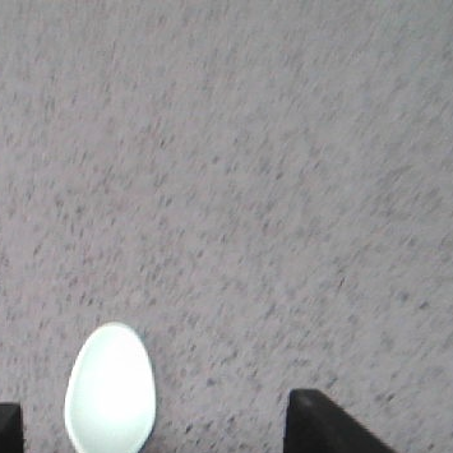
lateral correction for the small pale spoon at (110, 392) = left
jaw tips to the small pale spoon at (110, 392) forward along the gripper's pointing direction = 11 centimetres
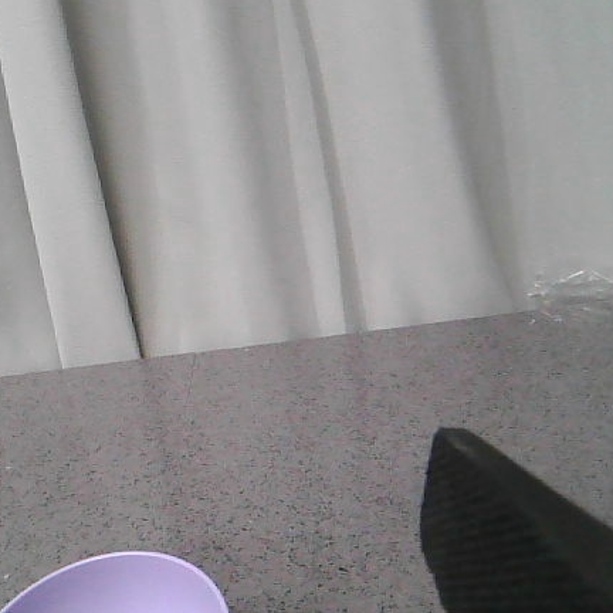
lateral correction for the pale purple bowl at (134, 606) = left
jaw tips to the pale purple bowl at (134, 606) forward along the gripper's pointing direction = 21 centimetres
